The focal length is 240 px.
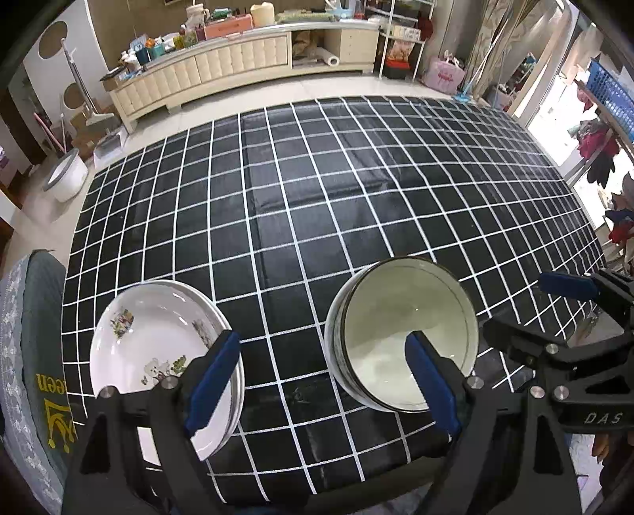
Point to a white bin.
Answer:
(67, 174)

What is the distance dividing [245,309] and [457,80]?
6.694 feet

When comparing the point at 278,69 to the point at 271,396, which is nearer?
the point at 271,396

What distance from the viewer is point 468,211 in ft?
0.989

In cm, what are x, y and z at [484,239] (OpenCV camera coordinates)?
(23.1, -3.7, 28.4)

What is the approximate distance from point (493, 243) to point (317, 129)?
1.069 feet

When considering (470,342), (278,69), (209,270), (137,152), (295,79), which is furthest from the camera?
(295,79)

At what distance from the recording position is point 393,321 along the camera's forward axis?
0.176m

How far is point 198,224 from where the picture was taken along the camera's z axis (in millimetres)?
278

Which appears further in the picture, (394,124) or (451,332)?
(394,124)

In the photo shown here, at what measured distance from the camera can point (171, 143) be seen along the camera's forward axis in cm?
34.8

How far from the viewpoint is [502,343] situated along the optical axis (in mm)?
95

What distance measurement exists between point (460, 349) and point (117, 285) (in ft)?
1.275

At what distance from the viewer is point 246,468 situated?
170 mm

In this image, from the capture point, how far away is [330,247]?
270mm

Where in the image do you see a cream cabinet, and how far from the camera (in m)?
(238, 67), 1.027 m

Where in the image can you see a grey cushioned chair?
(32, 349)

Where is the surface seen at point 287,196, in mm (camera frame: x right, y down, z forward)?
(-43, -87, 297)

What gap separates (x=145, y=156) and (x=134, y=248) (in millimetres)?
213

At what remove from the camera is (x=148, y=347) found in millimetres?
193
